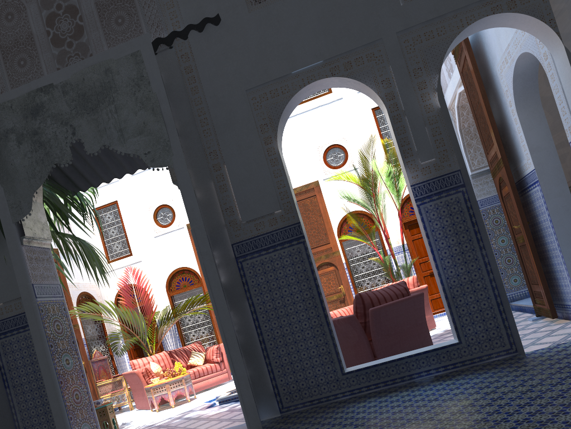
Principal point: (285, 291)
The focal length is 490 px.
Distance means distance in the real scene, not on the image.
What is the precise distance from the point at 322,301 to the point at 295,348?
332mm

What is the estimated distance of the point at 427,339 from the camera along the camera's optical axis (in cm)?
378

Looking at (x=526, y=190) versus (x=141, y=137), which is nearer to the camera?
(x=141, y=137)

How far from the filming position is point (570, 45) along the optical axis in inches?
278

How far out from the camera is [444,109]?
276 centimetres

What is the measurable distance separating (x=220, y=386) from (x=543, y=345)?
177 inches

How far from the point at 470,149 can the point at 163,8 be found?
371 centimetres

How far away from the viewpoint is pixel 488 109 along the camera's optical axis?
3.93 meters

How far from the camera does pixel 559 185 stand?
3608 millimetres

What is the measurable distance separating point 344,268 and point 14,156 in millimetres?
5238

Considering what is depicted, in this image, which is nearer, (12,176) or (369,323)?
(12,176)

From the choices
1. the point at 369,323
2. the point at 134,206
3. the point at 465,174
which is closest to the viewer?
the point at 465,174

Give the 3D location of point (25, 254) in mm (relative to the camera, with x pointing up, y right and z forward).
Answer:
(232, -1617, 3036)

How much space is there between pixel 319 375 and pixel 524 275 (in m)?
2.46

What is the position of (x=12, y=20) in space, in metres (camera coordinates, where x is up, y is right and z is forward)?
(1.85, -1.86, 3.33)

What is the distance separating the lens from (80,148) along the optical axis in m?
3.68

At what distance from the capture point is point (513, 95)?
11.9 ft

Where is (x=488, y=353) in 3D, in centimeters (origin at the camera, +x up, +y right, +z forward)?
(-36, 116, 280)

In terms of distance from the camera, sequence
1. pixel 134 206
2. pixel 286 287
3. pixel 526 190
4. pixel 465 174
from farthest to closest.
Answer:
pixel 134 206 → pixel 526 190 → pixel 286 287 → pixel 465 174

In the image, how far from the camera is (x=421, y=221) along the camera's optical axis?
2720 mm

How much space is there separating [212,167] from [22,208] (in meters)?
1.19

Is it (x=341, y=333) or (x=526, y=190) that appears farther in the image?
(x=526, y=190)

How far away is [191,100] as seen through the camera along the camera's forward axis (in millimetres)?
3110
